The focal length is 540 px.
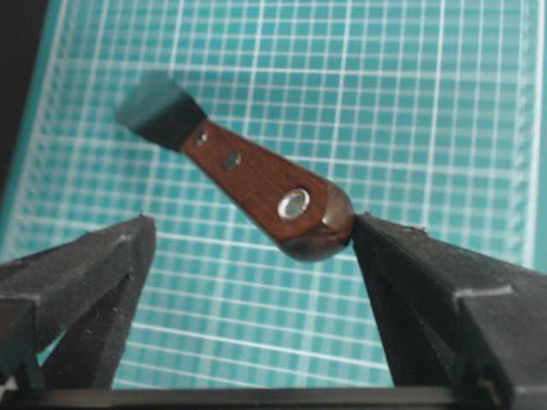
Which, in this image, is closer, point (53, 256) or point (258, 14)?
point (53, 256)

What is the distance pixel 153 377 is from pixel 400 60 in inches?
8.67

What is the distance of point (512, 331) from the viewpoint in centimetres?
7.4

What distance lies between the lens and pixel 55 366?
4.48 inches

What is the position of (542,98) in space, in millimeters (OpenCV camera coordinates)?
(146, -54, 284)

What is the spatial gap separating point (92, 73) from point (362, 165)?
176mm

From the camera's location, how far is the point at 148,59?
333mm

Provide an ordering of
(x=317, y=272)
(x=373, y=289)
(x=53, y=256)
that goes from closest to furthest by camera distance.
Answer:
(x=53, y=256) < (x=373, y=289) < (x=317, y=272)

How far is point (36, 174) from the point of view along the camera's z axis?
1.082ft

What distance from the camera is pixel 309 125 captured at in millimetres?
304

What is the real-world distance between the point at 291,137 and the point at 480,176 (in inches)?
4.02

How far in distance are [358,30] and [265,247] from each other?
0.14 metres

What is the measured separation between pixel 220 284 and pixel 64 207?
10.6 cm

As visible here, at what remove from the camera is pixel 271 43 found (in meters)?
0.32

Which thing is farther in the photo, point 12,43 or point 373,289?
point 12,43

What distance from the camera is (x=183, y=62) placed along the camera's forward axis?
32.8cm

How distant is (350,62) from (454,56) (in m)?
0.06

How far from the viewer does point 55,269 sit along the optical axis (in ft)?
0.31

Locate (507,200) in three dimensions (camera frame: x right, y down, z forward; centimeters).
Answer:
(12.4, -0.1, 27.7)

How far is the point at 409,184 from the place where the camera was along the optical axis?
28.7 centimetres

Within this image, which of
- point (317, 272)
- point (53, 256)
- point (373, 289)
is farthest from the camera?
point (317, 272)

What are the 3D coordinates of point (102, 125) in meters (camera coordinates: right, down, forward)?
(-0.097, -0.046, 0.329)
